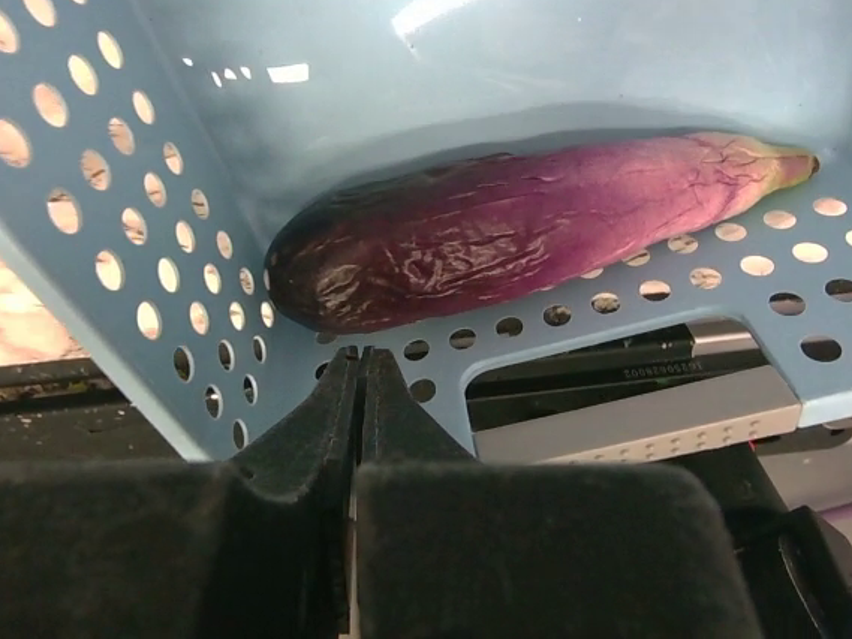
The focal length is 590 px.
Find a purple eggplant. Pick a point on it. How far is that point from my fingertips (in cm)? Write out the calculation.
Where the fingertips would meet: pixel (370, 361), depth ≈ 14.9 cm
Purple eggplant: pixel (487, 231), depth ≈ 16.0 cm
Ahead = object depth − fingertip depth = 16.0 − 14.9 = 1.1 cm
Right of the fingertips ≈ 3.1 cm
Down from the fingertips ≈ -3.4 cm
Total distance = √(ahead² + right² + down²) = √(1.1² + 3.1² + (-3.4)²) = 4.7 cm
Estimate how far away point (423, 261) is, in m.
0.161
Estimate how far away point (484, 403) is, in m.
0.261
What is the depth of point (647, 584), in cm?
2.9
